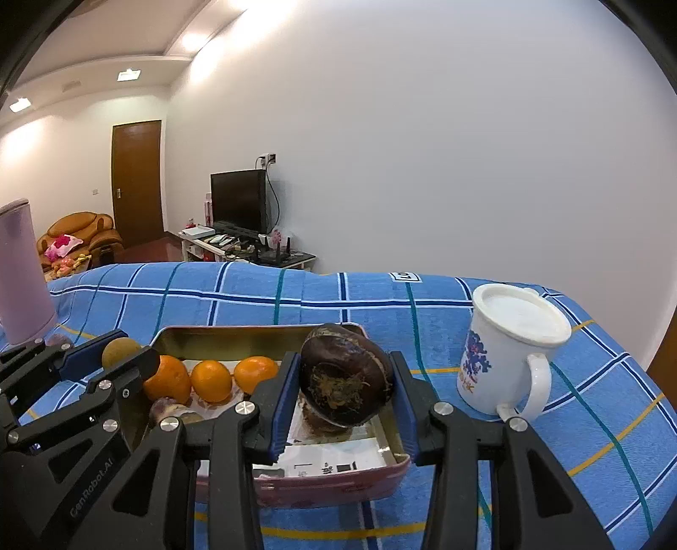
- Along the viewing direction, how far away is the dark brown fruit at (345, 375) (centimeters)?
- The dark brown fruit at (345, 375) sits about 9.6 cm away.
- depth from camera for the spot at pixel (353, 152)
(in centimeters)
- About 122.4 cm.
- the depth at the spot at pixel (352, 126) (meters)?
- 1.175 m or so.
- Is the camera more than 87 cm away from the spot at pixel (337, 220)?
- Yes.
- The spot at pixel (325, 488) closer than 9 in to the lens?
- Yes.
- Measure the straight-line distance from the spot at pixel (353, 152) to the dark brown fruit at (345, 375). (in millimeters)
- Looks like 1364 mm.
